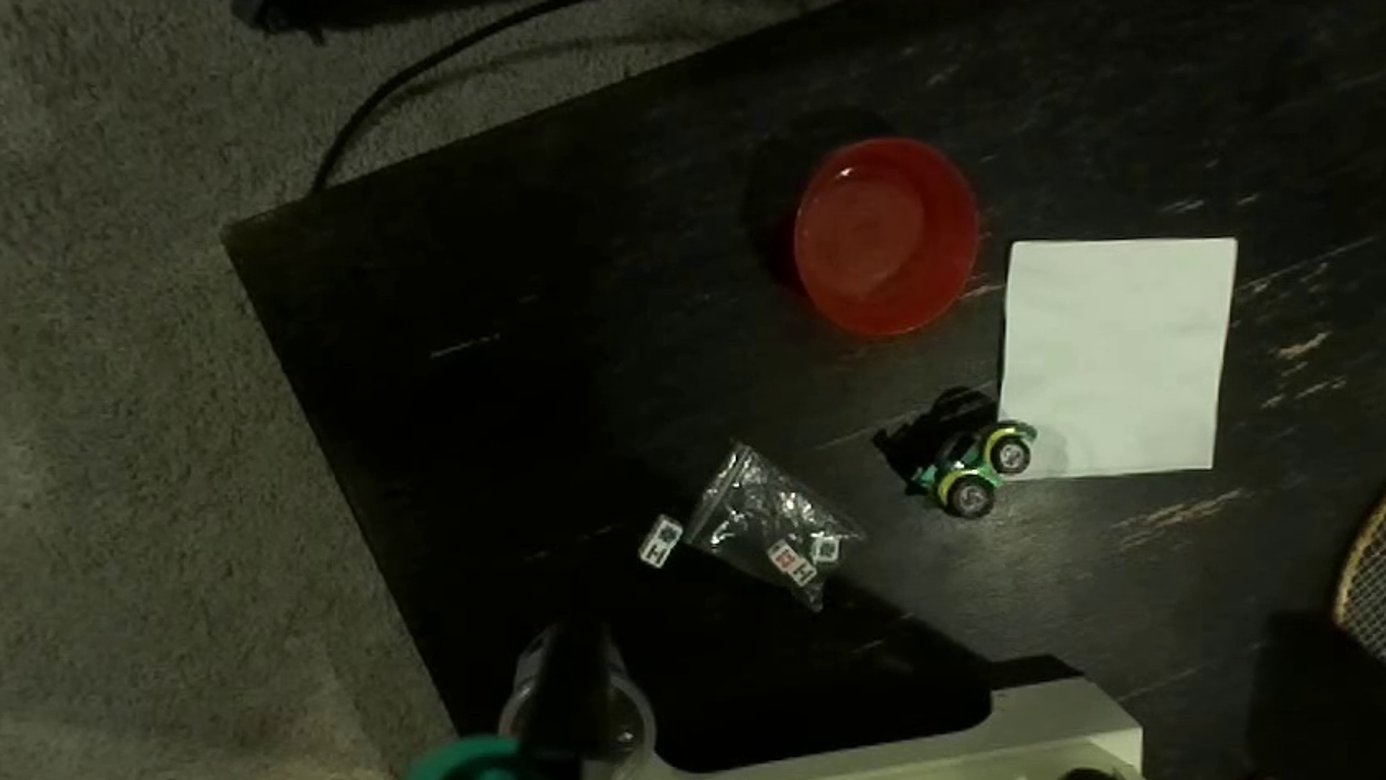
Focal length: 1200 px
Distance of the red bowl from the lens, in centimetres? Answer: 79.8cm
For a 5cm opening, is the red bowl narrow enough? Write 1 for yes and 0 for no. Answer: 0
